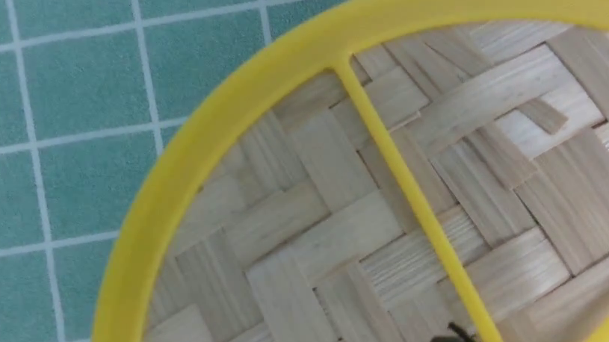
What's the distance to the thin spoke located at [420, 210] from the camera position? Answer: 7.1 in
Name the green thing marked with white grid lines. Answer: A tiled surface or gridded mat
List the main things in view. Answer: A yellow ring with a thin bar, a woven surface of pale strips, and a green surface with white grid lines.
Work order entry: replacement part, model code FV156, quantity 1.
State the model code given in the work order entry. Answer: FV156
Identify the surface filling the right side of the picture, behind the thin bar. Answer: A woven surface of pale strips
